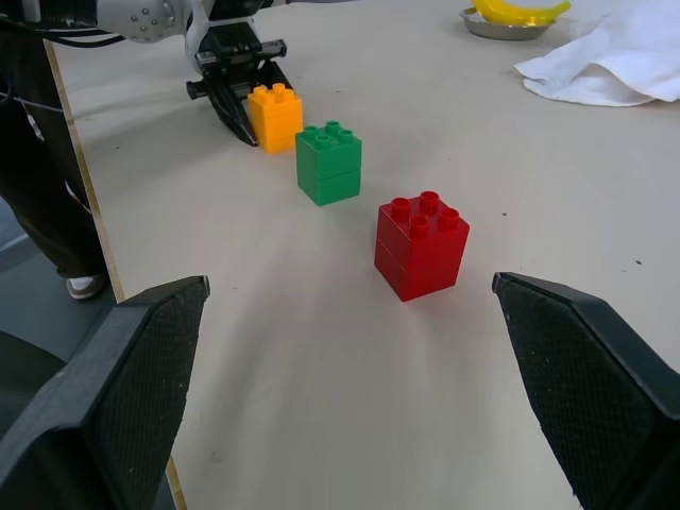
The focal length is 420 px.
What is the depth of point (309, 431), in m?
0.15
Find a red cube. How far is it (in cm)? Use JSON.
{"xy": [421, 233], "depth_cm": 17.9}
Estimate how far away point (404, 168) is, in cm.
30.1
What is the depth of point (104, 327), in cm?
6.9
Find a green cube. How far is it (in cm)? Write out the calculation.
Position in the image: (326, 151)
Edges: (328, 122), (328, 202)
Size in the image = 202 - 122 = 80 px
Physical size ~ 4.9 cm
Distance from the camera = focal length * physical size / size in the image = 420 * 4.9 / 80 = 25.7 cm
